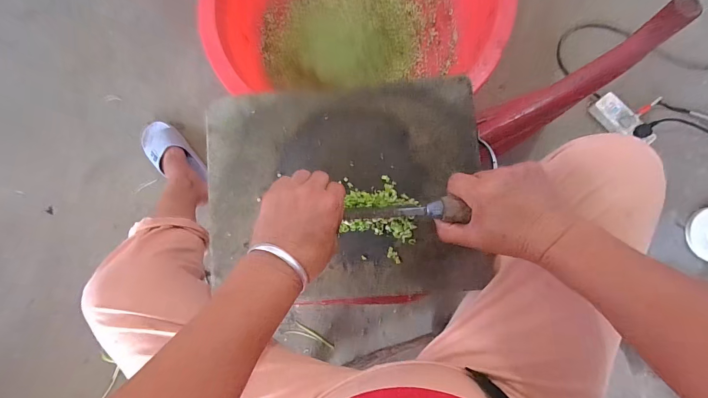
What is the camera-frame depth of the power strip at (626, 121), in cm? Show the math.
Edge pixels: (598, 99), (650, 143)
Actual span parallel to the image plane ≈ 15.8 cm
Apparent span = √((650 − 598)² + (143 − 99)²) = 68 px
Focal length ≈ 330 px
Depth = focal length × actual span / apparent span = 330 × 15.8 / 68 = 76.7 cm
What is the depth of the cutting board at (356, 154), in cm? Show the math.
Edge pixels: (206, 167), (481, 167)
Actual span parallel to the image plane ≈ 36.1 cm
Apparent span = 481 − 206 = 275 px
Depth = focal length × actual span / apparent span = 330 × 36.1 / 275 = 43.3 cm
